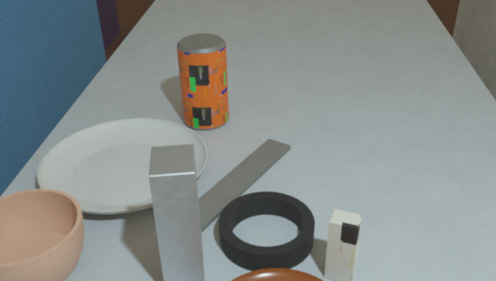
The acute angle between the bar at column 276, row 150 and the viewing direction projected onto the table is 34°.
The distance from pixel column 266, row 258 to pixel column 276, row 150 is 21.1 centimetres.
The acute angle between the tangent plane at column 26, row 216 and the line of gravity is 13°.
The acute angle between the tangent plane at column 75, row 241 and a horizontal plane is 87°.
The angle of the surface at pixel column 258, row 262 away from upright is 0°.
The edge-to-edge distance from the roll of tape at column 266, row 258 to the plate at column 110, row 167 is 5.9 centimetres.
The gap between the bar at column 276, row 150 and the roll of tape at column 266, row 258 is 1.4 centimetres.
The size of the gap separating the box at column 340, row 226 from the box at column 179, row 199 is 11.4 centimetres.
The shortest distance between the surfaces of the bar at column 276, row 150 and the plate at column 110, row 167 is 1.7 centimetres.
